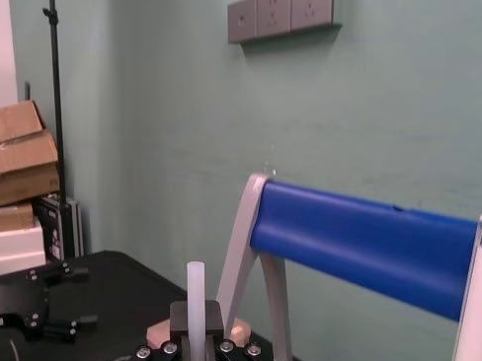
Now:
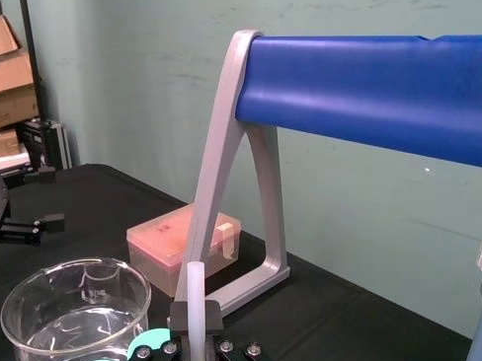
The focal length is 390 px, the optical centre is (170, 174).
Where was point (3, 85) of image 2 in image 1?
[25, 162]
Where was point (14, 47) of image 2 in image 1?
[39, 129]
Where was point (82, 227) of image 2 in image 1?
[102, 318]
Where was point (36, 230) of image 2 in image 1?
[73, 331]
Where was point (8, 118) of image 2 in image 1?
[26, 193]
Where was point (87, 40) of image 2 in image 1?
[108, 129]
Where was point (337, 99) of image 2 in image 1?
[333, 244]
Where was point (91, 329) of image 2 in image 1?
out of view
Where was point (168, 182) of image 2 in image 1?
[177, 267]
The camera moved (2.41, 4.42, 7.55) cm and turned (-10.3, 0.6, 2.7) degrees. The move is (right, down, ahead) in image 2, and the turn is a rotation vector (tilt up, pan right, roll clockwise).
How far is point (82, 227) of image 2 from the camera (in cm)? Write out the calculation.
In image 1: (102, 318)
Lens distortion: small
Without the rotation = (102, 318) rotated by (10.3, -0.6, -2.7) degrees = (106, 246)
Parallax in x = 106 − 82 = 24 px
Pixels from centre = 106 − 170 = -64 px
Depth = (focal length × move right − pixels from centre × move ahead) / parallax = (390 × 2.41 − (-64) × 7.55) / 24 = (939.9 − (-483.2)) / 24 = 1423.1 / 24 = 59.3 cm
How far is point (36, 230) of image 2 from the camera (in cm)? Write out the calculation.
In image 1: (73, 331)
Lens distortion: small
Without the rotation = (73, 331) rotated by (10.3, -0.6, -2.7) degrees = (80, 259)
Parallax in x = 80 − 36 = 44 px
Pixels from centre = 80 − 170 = -90 px
Depth = (focal length × move right − pixels from centre × move ahead) / parallax = (390 × 2.41 − (-90) × 7.55) / 44 = (939.9 − (-679.5)) / 44 = 1619.4 / 44 = 36.8 cm
